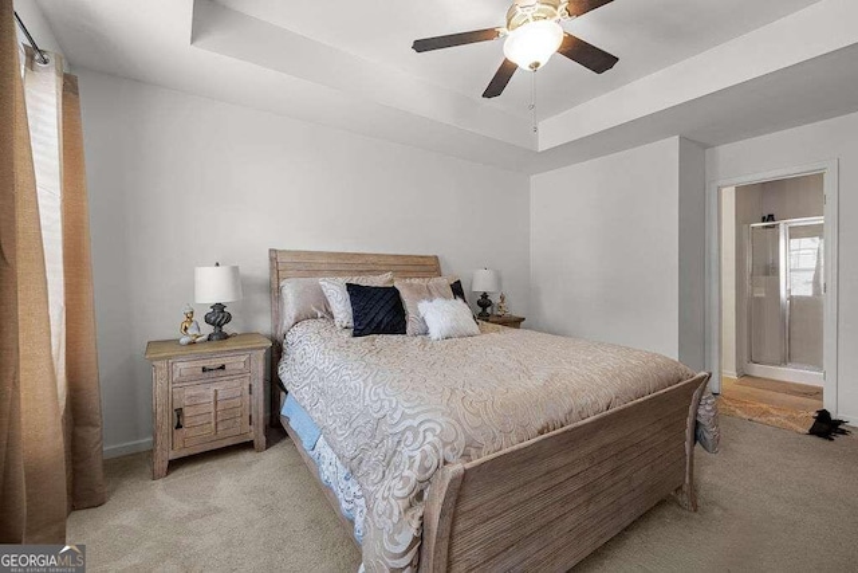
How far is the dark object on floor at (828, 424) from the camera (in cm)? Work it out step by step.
Opposite edges: (812, 417), (850, 433)
Physical size ≈ 31.4 cm
Size in the image = √((850 - 812)² + (433 - 417)²) = 41 px
Focal length ≈ 370 px
Distance from the camera = focal length × physical size / size in the image = 370 × 31.4 / 41 = 283.4 cm
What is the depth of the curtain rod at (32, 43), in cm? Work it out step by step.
Opposite edges: (16, 11), (45, 65)
Physical size ≈ 27.4 cm
Size in the image = √((45 - 16)² + (65 - 11)²) = 61 px
Distance from the camera = focal length × physical size / size in the image = 370 × 27.4 / 61 = 166.2 cm
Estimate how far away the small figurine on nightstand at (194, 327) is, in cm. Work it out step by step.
Opposite edges: (189, 305), (189, 344)
Physical size ≈ 26.3 cm
Size in the image = 344 - 305 = 39 px
Distance from the camera = focal length × physical size / size in the image = 370 × 26.3 / 39 = 249.5 cm
